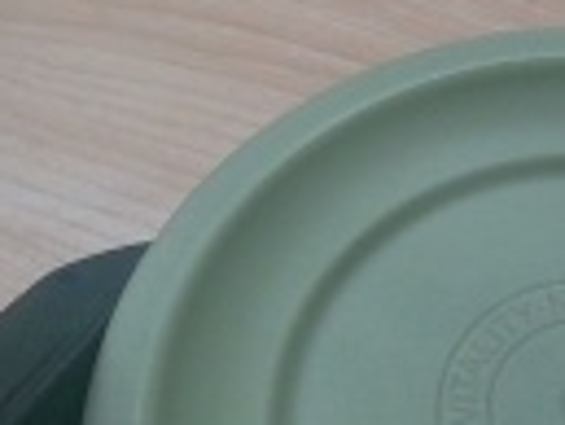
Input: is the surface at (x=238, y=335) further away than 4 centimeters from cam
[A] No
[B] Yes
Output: B
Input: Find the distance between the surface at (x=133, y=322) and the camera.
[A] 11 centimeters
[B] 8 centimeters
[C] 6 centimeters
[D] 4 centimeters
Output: B
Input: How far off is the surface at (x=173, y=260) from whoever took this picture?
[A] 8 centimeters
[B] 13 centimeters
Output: A
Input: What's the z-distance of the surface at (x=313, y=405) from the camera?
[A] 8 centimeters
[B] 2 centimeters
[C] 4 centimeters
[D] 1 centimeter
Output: A
